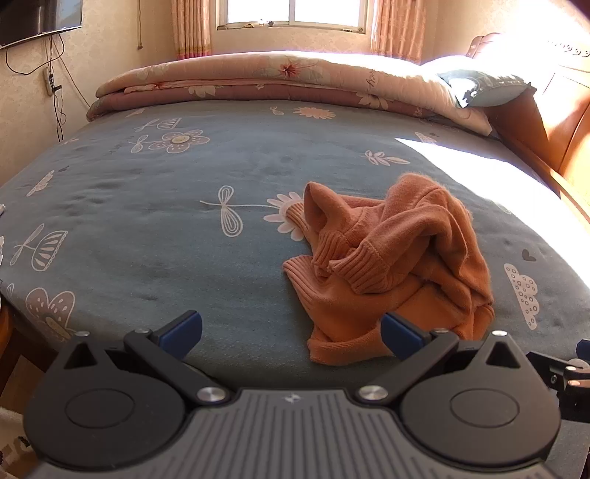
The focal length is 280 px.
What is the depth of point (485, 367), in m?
0.06
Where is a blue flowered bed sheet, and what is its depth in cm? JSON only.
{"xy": [148, 206], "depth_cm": 44.6}
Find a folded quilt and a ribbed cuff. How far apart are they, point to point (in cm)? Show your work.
Folded quilt: pixel (258, 81), depth ≈ 97.7 cm
Ribbed cuff: pixel (363, 267), depth ≈ 25.1 cm
Offset in the image plane ≈ 73.4 cm
Depth offset = 97.7 - 25.1 = 72.6 cm
Distance = sqrt(offset in the image plane^2 + depth offset^2) = sqrt(73.4^2 + 72.6^2) = 103.2 cm
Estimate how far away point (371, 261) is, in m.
0.24
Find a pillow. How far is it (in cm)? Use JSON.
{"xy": [483, 87], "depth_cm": 78.1}
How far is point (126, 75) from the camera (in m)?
0.98
